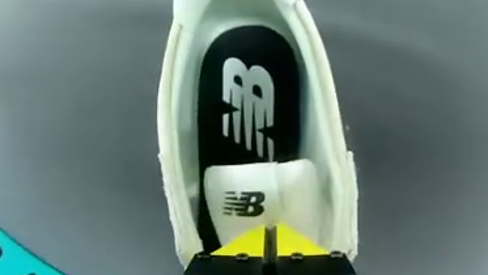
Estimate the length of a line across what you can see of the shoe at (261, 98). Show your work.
Actual size ≈ 7.9 cm
Opposite edges: (157, 106), (335, 93)
Size in pixels = √((335 − 157)² + (106 − 93)²) = 178 px
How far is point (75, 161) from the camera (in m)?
0.196
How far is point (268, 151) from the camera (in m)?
0.155
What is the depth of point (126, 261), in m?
0.190
